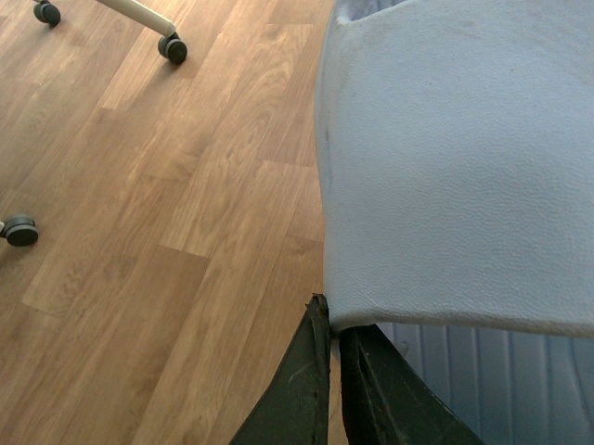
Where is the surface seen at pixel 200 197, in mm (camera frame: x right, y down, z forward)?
(-171, -54, 663)

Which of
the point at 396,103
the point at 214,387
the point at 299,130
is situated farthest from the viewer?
the point at 299,130

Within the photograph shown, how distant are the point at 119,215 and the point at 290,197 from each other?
13.35 inches

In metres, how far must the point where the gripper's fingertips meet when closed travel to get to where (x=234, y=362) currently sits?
0.472

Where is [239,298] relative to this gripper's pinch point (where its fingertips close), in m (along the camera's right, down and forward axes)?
(-0.095, 0.087, 0.463)

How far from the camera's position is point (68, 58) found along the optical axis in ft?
3.162

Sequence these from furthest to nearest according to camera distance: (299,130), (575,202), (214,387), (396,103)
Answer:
(299,130) → (214,387) → (396,103) → (575,202)

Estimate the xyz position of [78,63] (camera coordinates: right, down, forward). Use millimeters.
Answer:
(-561, -423, 943)

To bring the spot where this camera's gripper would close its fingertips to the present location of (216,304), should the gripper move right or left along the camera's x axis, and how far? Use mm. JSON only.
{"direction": "left", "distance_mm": 132}

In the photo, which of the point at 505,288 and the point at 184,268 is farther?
the point at 184,268

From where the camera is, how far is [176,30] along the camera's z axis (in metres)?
0.894

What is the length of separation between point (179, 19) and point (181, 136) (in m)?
0.380

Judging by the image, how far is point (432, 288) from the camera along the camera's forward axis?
67 mm

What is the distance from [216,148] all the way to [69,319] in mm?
397

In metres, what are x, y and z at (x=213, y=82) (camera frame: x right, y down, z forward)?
(-0.176, -0.305, 0.777)

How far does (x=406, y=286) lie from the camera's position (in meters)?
0.069

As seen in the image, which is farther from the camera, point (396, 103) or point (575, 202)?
point (396, 103)

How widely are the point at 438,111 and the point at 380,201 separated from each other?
22 millimetres

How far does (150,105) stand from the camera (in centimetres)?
80.2

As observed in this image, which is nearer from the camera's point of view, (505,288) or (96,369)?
(505,288)

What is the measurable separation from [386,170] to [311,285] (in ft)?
1.567

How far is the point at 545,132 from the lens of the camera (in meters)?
0.065

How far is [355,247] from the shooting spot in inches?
3.05

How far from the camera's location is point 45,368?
23.94 inches

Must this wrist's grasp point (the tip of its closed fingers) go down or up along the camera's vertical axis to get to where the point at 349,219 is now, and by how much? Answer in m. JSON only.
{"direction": "up", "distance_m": 0.023}

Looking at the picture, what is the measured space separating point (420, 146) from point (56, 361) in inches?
28.42

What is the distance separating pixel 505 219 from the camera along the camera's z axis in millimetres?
64
